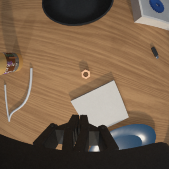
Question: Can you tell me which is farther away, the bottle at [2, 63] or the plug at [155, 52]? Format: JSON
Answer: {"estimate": "plug"}

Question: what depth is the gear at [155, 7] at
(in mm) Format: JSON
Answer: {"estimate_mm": 143}

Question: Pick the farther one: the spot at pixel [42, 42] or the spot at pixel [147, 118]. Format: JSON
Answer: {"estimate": "spot at pixel [147, 118]"}

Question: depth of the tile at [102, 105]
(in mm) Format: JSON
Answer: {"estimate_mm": 207}

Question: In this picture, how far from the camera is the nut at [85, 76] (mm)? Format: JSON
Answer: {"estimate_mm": 195}

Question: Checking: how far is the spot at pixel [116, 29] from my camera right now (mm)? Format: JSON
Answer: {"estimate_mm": 176}

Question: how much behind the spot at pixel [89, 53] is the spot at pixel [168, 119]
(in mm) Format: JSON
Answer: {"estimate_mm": 32}

